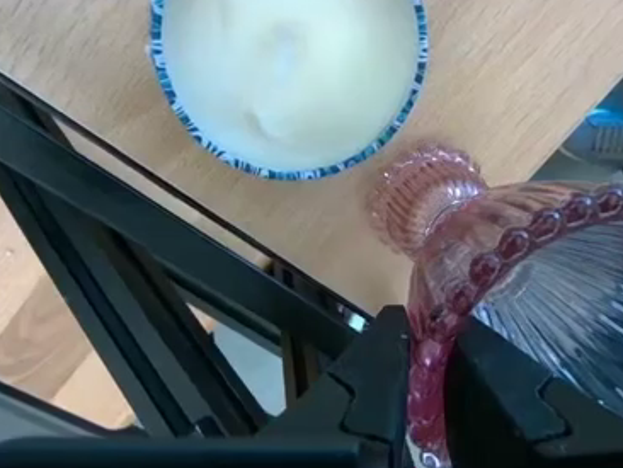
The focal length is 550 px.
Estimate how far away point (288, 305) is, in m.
0.148
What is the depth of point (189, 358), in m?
0.148
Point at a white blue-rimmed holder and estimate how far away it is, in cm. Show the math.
Pixel: (286, 48)
Opposite edges: (150, 51), (428, 51)
Size in pixels = 428 - 150 = 278 px
Physical size ≈ 5.9 cm
Distance = focal length × physical size / size in pixels = 550 × 5.9 / 278 = 11.7 cm
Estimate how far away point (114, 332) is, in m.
0.155
